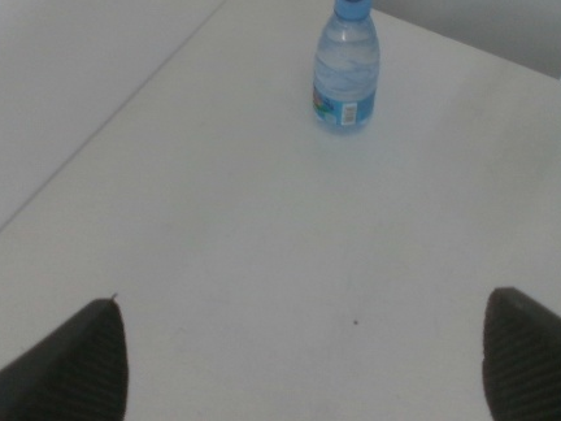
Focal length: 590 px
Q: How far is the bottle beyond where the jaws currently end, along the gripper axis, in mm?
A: Something like 439 millimeters.
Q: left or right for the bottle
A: Right for the bottle.
